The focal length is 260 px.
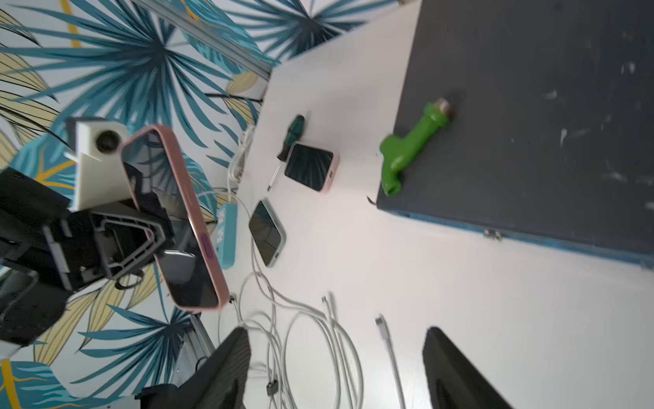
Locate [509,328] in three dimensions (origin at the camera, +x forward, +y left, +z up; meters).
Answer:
(0.231, -0.161, -0.101)

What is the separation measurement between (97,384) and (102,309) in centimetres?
18.4

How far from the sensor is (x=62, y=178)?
0.597 meters

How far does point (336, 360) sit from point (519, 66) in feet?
1.247

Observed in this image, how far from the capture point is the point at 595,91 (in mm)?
184

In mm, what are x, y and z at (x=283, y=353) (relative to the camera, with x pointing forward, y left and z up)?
(453, 71, -231)

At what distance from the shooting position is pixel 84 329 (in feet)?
2.184

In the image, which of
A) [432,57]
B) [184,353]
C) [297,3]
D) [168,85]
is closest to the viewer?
[432,57]

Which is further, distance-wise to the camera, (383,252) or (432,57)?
(383,252)

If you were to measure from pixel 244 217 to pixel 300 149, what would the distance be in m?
0.254

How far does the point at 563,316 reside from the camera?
20.7cm

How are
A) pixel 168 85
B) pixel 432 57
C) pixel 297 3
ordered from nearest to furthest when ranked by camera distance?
1. pixel 432 57
2. pixel 297 3
3. pixel 168 85

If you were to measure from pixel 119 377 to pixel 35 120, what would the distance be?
0.615 metres

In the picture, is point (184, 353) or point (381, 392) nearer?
point (381, 392)

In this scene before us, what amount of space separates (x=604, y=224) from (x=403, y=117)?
20.0cm

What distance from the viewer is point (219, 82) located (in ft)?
2.516

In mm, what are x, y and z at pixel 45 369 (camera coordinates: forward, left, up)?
(635, 639, -348)

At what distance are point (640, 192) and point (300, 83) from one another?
0.604 meters

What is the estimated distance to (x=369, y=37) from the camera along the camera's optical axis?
465 millimetres

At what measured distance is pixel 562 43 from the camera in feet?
0.670

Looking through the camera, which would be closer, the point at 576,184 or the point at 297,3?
the point at 576,184

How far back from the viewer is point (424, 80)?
0.984ft

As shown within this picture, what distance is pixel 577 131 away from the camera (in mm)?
188
